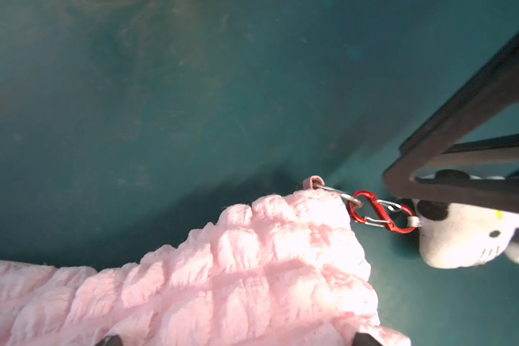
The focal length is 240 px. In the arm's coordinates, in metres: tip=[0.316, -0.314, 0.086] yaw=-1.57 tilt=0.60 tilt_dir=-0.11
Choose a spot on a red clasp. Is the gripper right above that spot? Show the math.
Red clasp: pixel (384, 222)
Going straight down, the gripper lands at: (238, 335)
Offset right in the image ≈ 0.118 m
Offset up in the image ≈ 0.045 m
Image right, in the arm's axes = (cos(yaw), sin(yaw)) = (cos(-1.57), sin(-1.57)) = (0.001, -1.000)
Image up, in the arm's axes = (-sin(yaw), cos(yaw)) = (1.000, 0.001)
Move = offset right × image right + offset up × image up = 0.118 × (0.001, -1.000) + 0.045 × (1.000, 0.001) = (0.045, -0.118) m
Goal = tip + move = (0.316, -0.314) + (0.045, -0.118) = (0.361, -0.432) m
Distance to move = √(0.045² + (-0.118)²) = 0.126 m
Lined up (within 0.02 m)? 0.126 ≥ 0.02, so no
